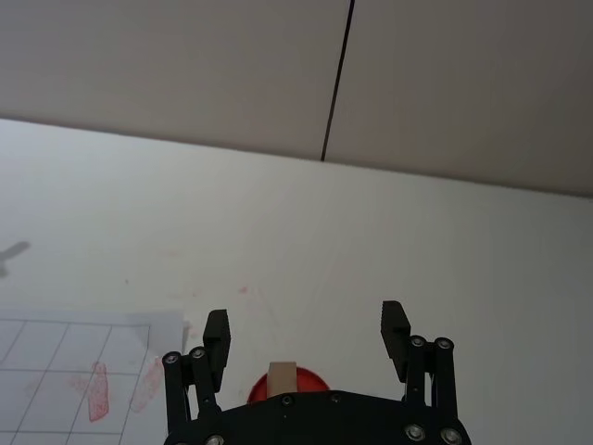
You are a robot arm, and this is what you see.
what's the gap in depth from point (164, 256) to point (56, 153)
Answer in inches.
3 inches
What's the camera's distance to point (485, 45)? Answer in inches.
14 inches
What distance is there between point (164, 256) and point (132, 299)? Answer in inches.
2 inches
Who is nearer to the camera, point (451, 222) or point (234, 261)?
point (234, 261)
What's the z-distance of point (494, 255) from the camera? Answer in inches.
16 inches
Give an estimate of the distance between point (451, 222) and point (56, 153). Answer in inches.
18 inches
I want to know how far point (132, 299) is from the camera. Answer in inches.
12 inches
